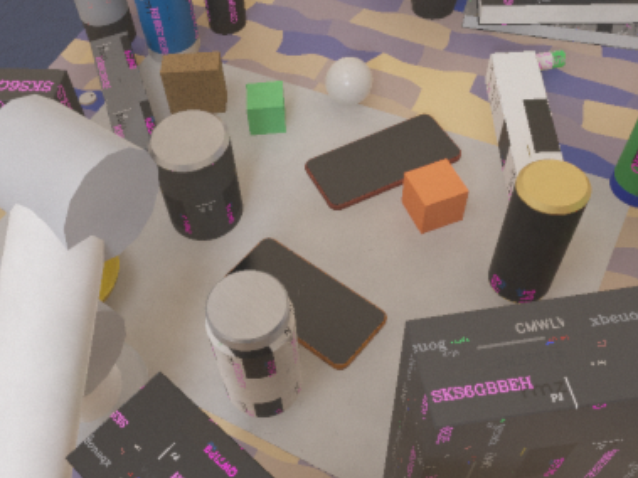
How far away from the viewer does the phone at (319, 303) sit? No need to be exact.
I'd say 640 mm.
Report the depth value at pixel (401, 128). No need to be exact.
Close to 763 mm.
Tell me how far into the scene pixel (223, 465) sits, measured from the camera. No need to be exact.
Somewhere near 279 mm.
